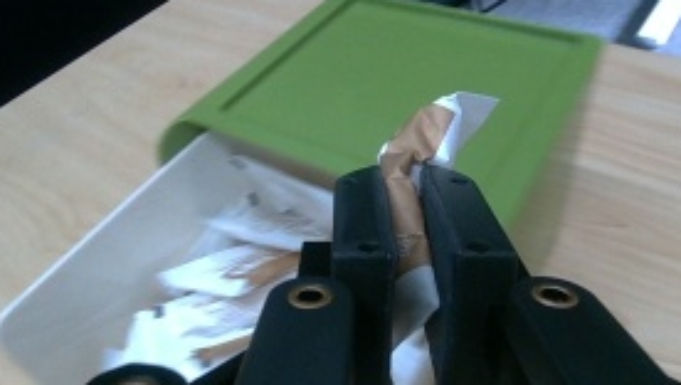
- straight-line distance point <539, 213> to the white box at <90, 289>: 178 millimetres
- estimated depth of the brown-and-white packet at <430, 139>: 120 millimetres
- point <637, 18> ↔ point <92, 223> distance: 1606 millimetres
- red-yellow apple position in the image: not in view
- point <297, 287> depth: 75 millimetres
